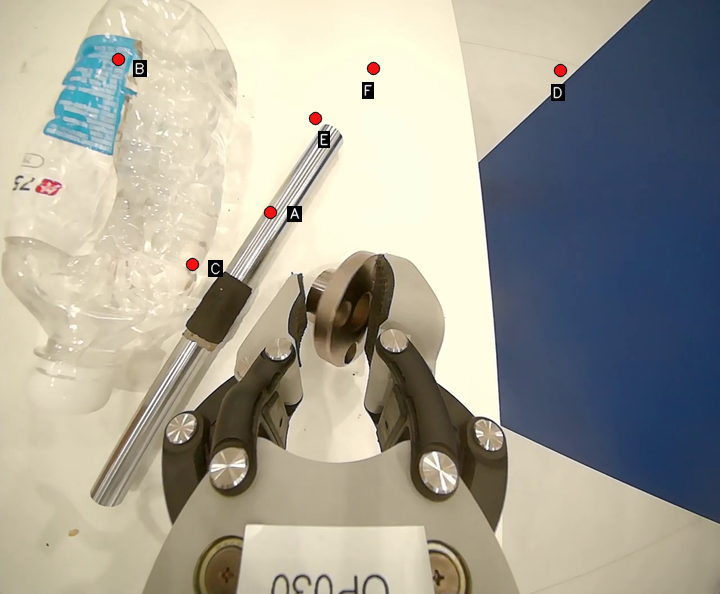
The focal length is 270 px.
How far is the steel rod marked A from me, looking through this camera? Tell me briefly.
The steel rod marked A sits about 150 mm away.
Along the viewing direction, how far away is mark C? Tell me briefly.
Maybe 133 mm.
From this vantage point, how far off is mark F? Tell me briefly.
I'd estimate 184 mm.
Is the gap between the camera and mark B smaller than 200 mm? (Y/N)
Y
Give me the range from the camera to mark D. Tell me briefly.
Somewhere near 1018 mm.
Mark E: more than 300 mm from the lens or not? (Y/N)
N
